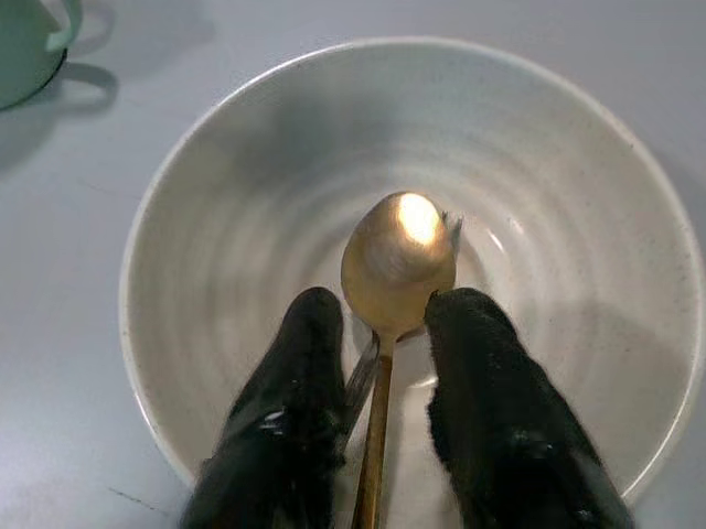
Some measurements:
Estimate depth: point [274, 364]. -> 73 mm
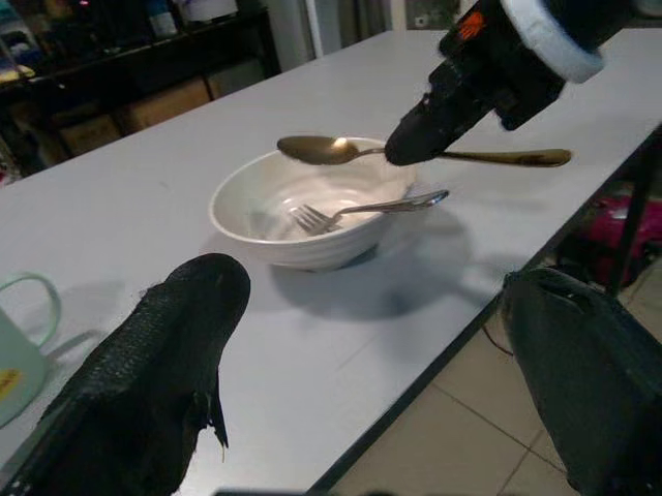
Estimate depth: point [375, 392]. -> 239 mm
